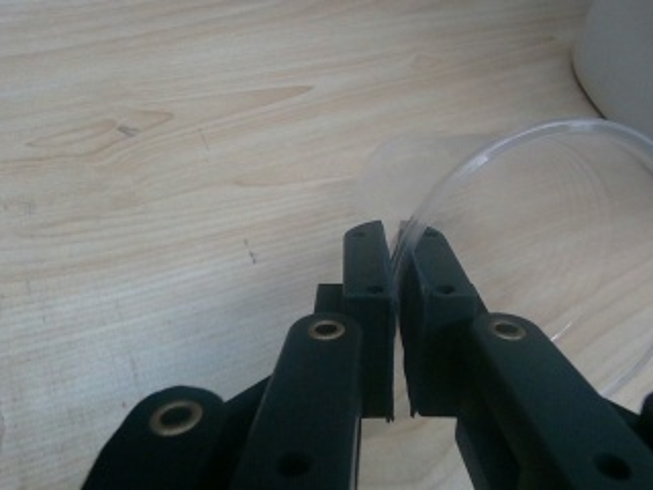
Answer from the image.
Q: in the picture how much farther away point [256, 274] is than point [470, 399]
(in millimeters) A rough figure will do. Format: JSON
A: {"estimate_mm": 100}
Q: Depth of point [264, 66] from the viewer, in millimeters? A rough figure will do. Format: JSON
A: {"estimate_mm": 242}
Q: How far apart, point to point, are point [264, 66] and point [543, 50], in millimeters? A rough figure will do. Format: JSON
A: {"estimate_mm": 179}
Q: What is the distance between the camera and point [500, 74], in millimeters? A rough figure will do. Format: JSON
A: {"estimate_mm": 258}
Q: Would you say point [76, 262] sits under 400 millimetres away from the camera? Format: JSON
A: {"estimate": true}
